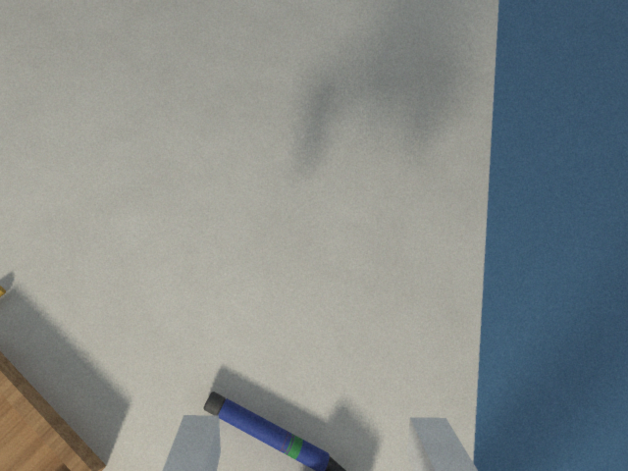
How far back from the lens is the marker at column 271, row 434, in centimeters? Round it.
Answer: The camera is 21 centimetres from the marker at column 271, row 434.
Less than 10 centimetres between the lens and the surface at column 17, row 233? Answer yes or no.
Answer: No.
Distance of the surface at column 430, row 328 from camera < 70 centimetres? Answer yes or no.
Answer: Yes.
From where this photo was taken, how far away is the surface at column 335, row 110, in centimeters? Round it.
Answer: About 35 centimetres.
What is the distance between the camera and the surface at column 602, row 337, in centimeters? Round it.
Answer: Roughly 124 centimetres from the viewpoint.
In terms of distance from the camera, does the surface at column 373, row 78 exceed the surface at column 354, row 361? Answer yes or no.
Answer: Yes.
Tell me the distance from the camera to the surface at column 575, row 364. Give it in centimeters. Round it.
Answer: Roughly 118 centimetres from the viewpoint.
